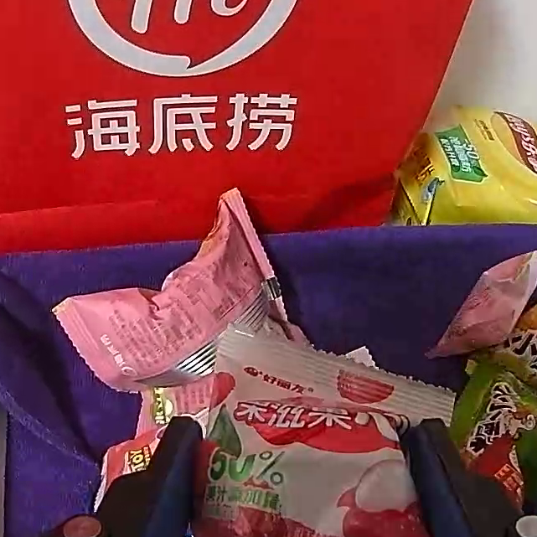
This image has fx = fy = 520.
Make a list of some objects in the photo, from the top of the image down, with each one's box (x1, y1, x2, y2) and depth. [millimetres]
- pink snack packet: [54, 189, 298, 391], 181 mm
- pink snack packet: [137, 374, 220, 434], 187 mm
- red snack packet: [464, 436, 524, 509], 177 mm

